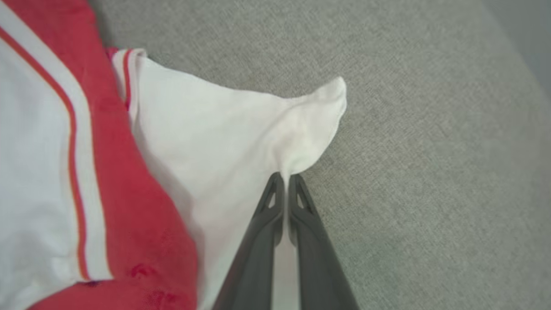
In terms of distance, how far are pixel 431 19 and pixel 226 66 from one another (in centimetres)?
13.8

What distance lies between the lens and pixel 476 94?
0.473 feet

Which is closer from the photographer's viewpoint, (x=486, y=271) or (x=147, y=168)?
(x=147, y=168)

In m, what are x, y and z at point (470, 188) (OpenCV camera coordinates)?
(0.124, 0.021, 0.137)

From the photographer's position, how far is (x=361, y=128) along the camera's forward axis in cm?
13.1

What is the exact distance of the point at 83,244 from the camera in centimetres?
9.6

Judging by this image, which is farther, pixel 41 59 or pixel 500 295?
pixel 500 295

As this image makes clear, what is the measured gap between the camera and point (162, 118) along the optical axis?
0.12m

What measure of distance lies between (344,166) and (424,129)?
0.06 meters

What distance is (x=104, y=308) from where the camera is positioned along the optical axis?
9.5cm

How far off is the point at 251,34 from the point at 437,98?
121 mm

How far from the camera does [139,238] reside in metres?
0.10

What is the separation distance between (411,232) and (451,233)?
0.092ft

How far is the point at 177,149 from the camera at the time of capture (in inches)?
4.65

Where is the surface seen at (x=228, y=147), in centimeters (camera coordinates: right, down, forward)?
(-2.5, -0.4, 12.1)

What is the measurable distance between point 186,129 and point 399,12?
5.91 inches

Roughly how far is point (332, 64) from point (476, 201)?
4.94 inches

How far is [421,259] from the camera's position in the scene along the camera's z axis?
0.13m

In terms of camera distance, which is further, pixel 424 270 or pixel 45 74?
pixel 424 270

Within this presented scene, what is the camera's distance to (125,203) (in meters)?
0.10

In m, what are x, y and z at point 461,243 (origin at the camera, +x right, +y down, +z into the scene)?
(0.115, 0.055, 0.134)
